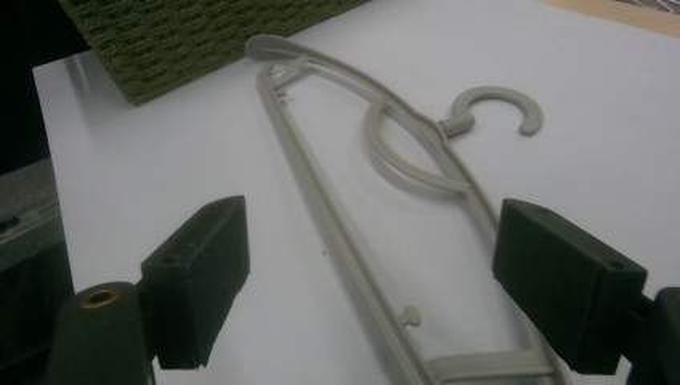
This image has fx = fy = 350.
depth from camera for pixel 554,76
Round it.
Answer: 0.29m
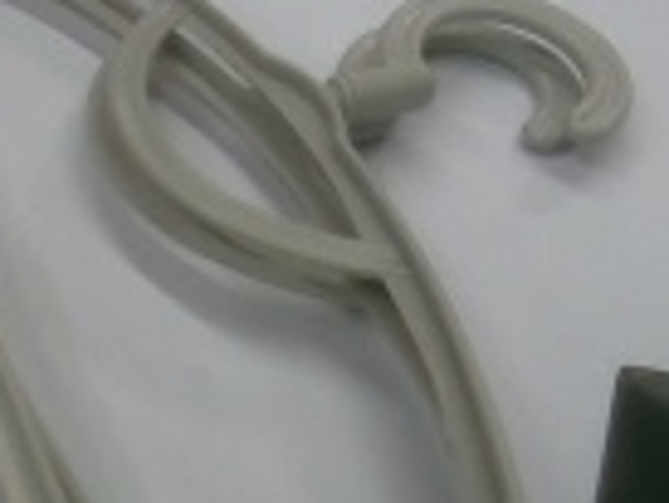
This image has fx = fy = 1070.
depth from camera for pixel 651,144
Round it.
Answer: 0.30m
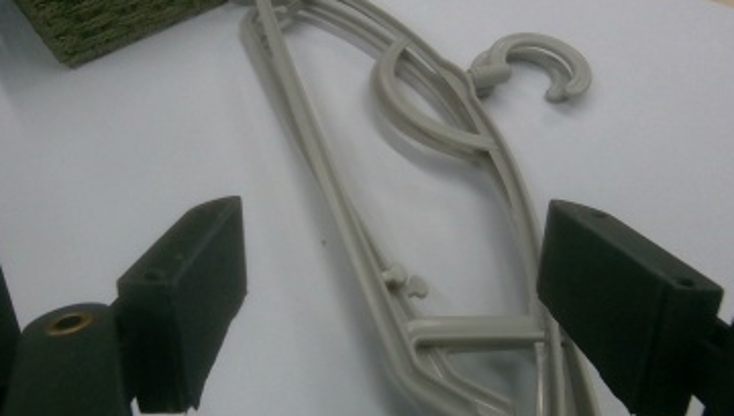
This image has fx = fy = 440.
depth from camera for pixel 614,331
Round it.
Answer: 0.08m
